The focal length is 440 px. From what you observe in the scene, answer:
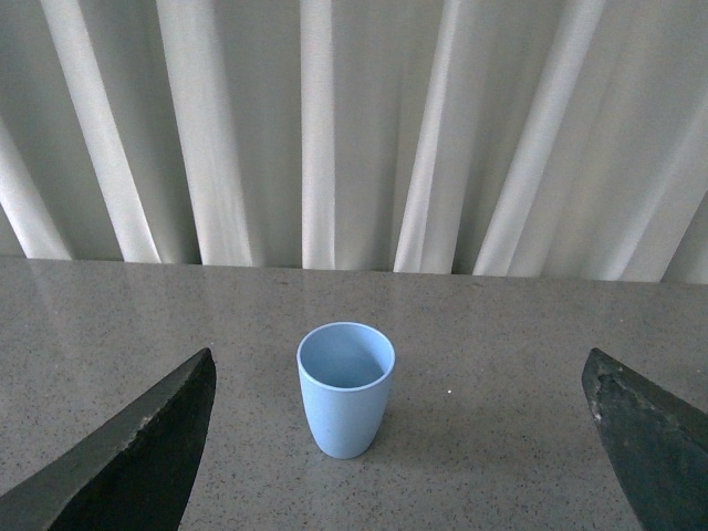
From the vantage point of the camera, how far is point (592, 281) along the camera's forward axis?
65.2 centimetres

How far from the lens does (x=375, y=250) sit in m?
0.671

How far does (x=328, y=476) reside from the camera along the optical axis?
14.94 inches

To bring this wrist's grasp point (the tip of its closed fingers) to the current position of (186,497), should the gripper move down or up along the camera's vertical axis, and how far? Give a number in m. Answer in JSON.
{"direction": "down", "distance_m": 0.023}

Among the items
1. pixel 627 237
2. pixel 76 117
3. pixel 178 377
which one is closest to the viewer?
pixel 178 377

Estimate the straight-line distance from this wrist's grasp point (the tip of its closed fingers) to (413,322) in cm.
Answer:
46.6

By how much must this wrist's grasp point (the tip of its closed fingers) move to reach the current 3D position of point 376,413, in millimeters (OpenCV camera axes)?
(10, 94, 259)

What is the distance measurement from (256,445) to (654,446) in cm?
37.7

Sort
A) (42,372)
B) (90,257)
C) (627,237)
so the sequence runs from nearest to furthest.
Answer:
(42,372) < (627,237) < (90,257)

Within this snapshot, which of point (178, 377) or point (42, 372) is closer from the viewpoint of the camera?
point (178, 377)

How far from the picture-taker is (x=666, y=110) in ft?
1.733

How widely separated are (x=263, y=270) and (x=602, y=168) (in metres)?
0.493

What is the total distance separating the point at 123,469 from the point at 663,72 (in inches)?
25.57

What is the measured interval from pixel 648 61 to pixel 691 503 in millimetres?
589

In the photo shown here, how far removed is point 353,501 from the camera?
1.181ft

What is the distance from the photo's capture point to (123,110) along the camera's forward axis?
20.95 inches

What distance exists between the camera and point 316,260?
2.154ft

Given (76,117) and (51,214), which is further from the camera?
(51,214)

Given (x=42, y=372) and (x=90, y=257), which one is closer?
(x=42, y=372)

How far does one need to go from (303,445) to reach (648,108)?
21.98 inches

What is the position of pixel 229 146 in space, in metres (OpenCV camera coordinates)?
(-0.157, -0.159, 0.558)

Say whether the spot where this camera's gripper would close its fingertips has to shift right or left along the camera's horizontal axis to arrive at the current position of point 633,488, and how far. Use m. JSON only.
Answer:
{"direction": "right", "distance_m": 0.045}

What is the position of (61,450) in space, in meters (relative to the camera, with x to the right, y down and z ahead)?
(-0.263, 0.161, 0.393)

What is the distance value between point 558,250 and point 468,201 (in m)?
0.166

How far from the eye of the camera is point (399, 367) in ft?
1.614

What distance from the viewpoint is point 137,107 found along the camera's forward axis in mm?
548

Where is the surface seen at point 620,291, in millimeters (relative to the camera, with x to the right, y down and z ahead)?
(383, 28, 631)
